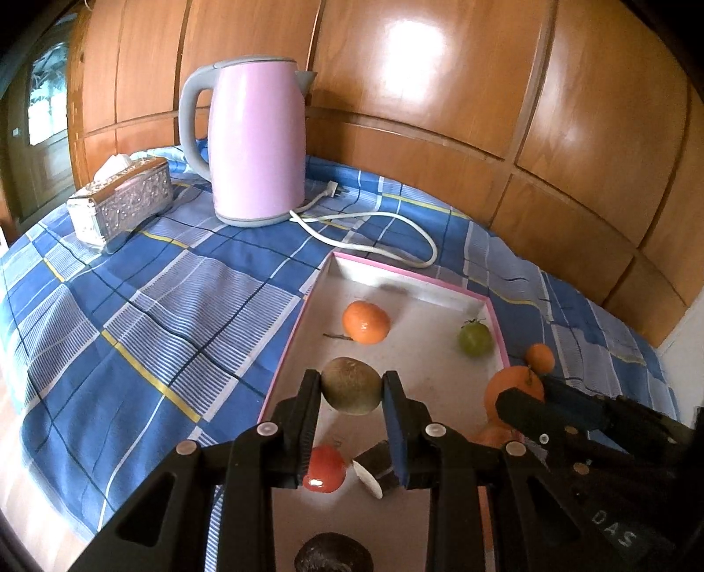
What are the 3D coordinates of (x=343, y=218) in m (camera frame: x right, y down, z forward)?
(-0.009, -0.138, 0.407)

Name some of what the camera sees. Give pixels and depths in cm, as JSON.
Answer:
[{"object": "blue checked cloth", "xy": [154, 308], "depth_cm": 22.6}, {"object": "tangerine", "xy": [366, 320], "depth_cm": 21.8}, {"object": "brownish-green kiwi", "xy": [350, 385], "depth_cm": 11.0}, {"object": "pink-rimmed tray", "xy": [433, 323], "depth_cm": 27.4}]

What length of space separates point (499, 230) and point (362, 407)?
0.482 metres

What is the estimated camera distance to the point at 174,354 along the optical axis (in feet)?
0.629

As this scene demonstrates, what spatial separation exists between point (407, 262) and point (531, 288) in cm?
21.5

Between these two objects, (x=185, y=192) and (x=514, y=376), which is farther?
(x=185, y=192)

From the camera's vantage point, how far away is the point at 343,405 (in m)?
0.110

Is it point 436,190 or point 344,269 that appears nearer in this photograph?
point 344,269

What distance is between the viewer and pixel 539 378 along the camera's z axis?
131mm

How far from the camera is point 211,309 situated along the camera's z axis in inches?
9.29

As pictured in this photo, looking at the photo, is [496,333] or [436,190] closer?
[496,333]

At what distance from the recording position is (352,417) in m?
0.186

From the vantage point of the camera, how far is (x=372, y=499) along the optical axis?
0.474 ft

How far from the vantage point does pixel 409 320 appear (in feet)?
0.885

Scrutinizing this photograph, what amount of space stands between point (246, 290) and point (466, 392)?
0.770 feet

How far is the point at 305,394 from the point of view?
99 millimetres

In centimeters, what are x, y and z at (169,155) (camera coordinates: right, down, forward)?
(-46.3, -39.0, 50.1)

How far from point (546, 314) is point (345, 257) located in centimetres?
32.2
